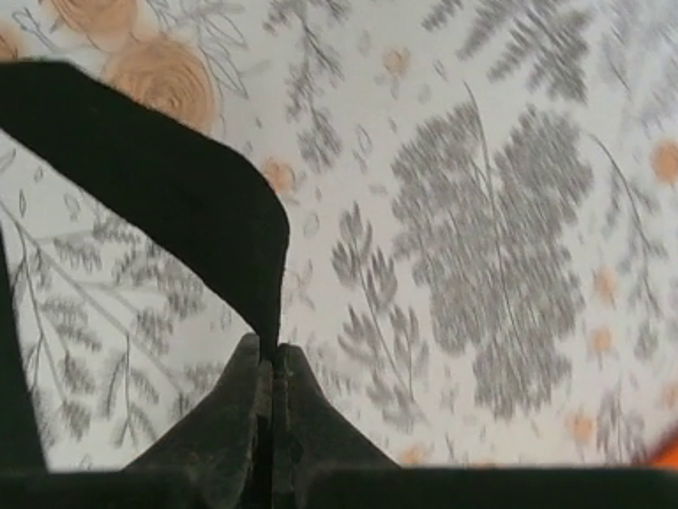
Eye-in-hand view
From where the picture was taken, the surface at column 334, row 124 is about 26.7 centimeters away.
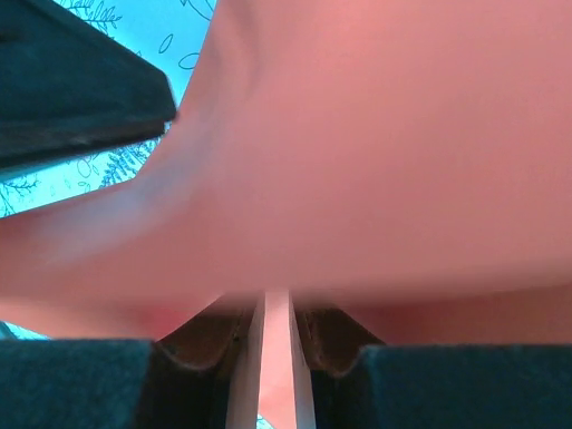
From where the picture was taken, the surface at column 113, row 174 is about 18.5 centimeters away.
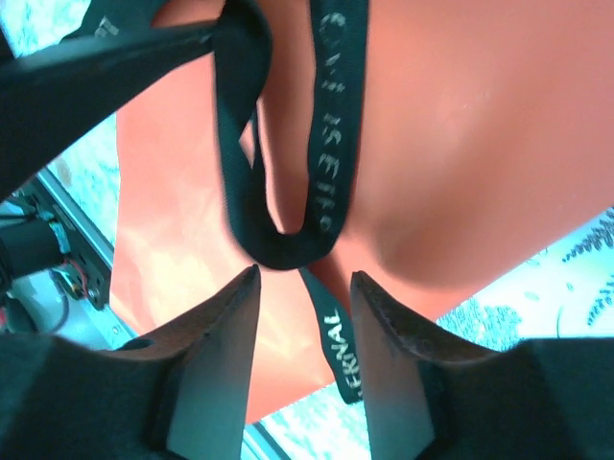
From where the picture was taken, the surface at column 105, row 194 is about 36.7 centimeters away.
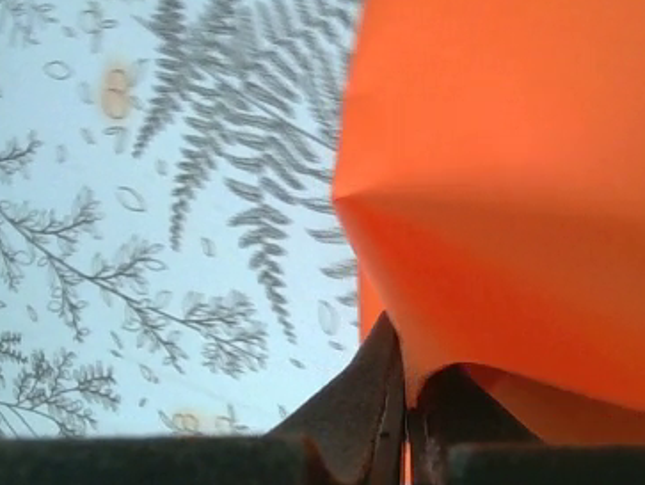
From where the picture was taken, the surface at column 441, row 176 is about 14.9 centimeters away.
